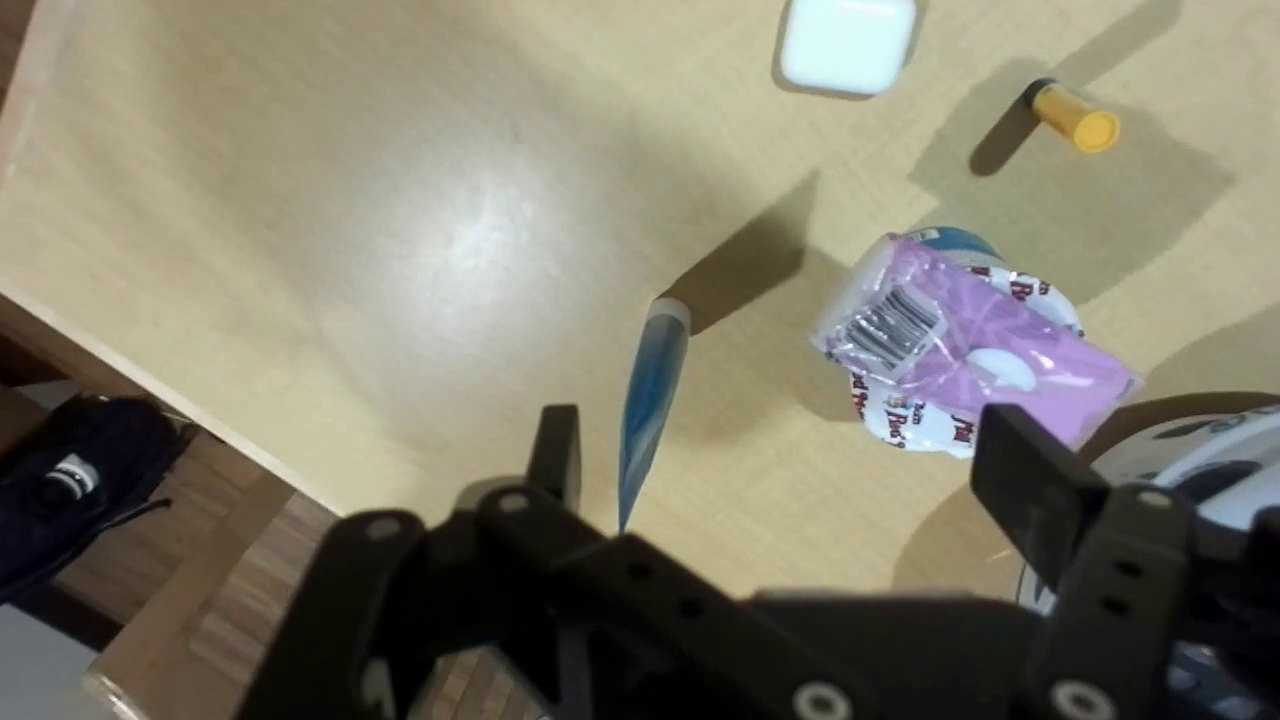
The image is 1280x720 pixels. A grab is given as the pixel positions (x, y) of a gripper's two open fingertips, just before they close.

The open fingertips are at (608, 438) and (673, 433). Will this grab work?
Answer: Yes

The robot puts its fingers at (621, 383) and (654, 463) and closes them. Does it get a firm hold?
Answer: No

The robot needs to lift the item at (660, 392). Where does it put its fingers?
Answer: [[604, 445], [680, 443]]

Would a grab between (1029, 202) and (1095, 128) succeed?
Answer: No

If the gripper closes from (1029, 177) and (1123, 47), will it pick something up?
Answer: Yes

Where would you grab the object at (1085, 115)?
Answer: [[1033, 151], [1104, 71]]

